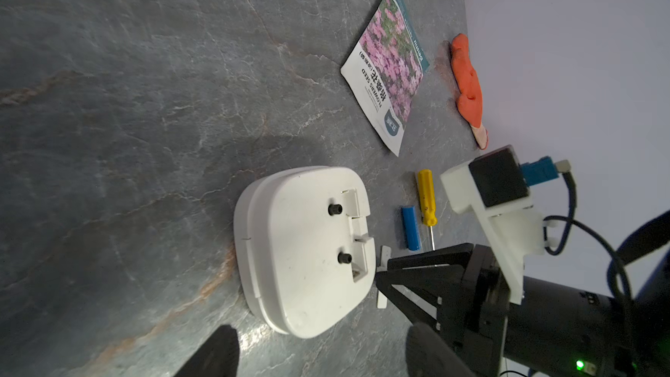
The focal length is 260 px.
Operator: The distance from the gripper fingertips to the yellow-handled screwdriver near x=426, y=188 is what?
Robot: 26.8 centimeters
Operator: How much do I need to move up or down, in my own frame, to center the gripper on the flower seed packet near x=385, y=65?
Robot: Up 7.7 centimeters
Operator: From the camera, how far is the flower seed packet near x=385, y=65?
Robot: 27.4 centimeters
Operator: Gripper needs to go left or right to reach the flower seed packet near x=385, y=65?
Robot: Right
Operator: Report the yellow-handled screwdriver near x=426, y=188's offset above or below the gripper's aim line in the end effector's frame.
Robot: Down 5.3 centimeters
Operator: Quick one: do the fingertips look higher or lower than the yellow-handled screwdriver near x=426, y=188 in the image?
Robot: Lower
